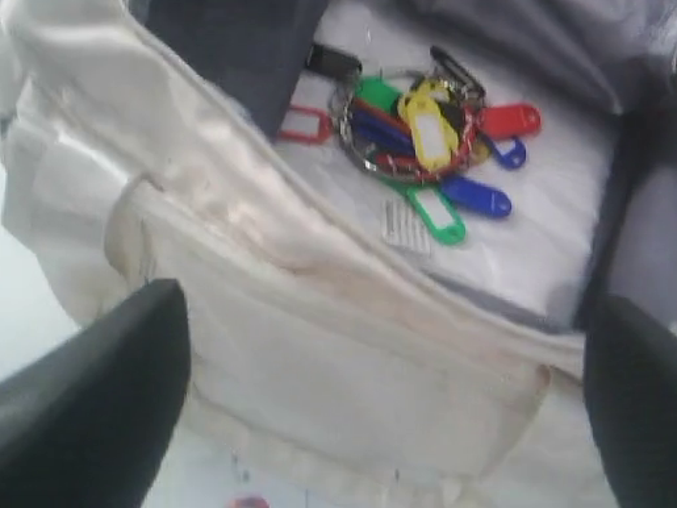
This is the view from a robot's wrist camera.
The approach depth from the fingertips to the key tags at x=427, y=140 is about 0.28 m.
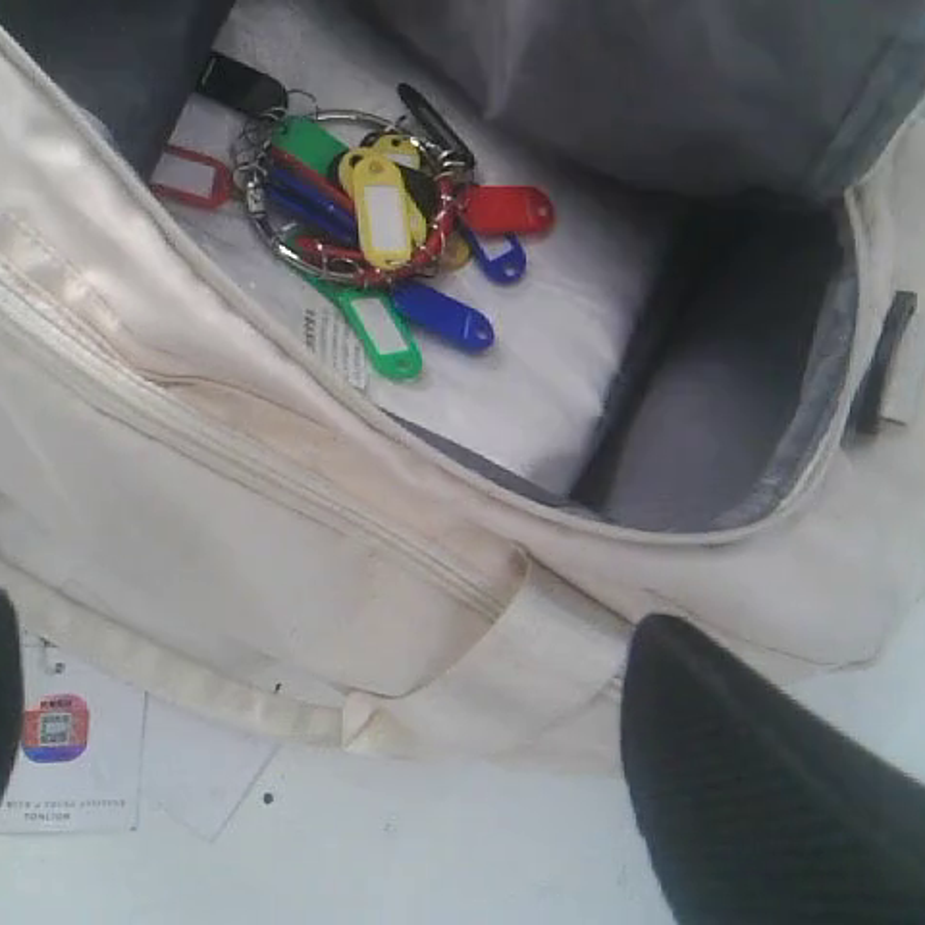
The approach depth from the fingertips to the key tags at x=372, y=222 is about 0.28 m.
